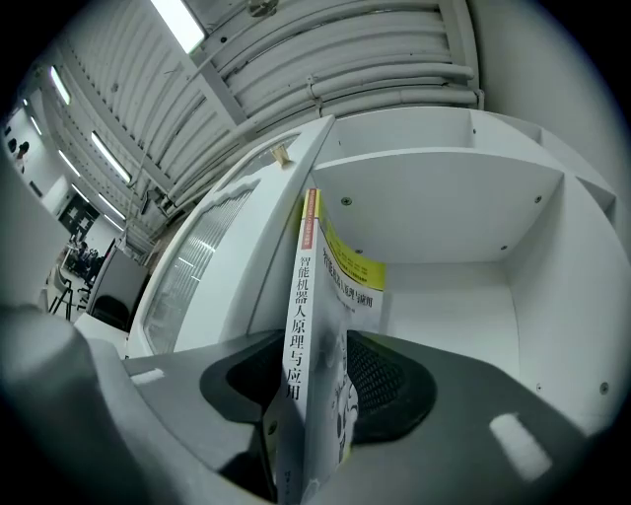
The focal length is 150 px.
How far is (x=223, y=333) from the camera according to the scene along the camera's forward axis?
0.07m

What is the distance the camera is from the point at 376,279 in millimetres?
234

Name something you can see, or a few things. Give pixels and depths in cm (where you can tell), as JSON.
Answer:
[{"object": "upright book", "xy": [314, 317], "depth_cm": 9.2}, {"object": "ribbed metal ceiling", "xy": [345, 60]}]

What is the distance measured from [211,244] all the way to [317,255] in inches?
5.43

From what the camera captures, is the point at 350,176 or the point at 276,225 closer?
the point at 276,225

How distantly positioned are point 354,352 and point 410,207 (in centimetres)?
20.0

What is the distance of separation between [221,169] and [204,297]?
163.2cm

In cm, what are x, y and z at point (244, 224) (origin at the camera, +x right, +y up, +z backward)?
(-6.6, 2.9, -12.8)

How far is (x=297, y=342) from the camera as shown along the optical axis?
79 millimetres

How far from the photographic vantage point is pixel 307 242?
11.3cm

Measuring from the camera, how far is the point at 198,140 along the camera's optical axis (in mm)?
1276

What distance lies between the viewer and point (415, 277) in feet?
0.92

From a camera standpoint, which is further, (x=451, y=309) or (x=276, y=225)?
(x=451, y=309)

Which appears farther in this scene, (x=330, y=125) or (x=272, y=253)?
(x=330, y=125)

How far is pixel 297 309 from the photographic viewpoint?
0.10 meters

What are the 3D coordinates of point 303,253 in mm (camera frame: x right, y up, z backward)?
(-10, 1, -111)

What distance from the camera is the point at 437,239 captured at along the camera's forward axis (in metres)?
0.22

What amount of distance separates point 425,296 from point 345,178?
0.27 metres
